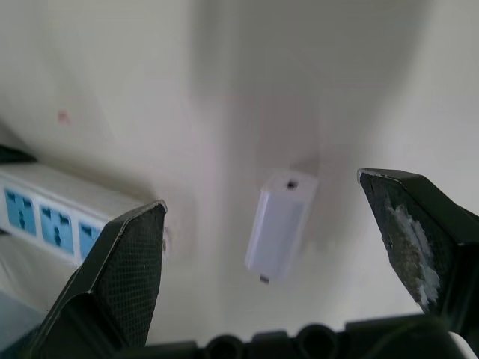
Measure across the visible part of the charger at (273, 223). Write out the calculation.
Physical span ≈ 2.2 cm
Opposite edges: (255, 218), (302, 232)
Span in pixels = √((302 - 255)² + (232 - 218)²) = 49 px
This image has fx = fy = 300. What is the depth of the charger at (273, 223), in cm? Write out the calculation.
Depth = focal length × physical span / span in pixels = 300 × 2.2 / 49 = 13.5 cm
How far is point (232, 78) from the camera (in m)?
0.16
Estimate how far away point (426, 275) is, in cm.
6.8
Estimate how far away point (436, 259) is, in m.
0.07
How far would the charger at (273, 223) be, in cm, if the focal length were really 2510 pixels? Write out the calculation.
Depth = focal length × physical span / span in pixels = 2510 × 2.2 / 49 = 112.7 cm
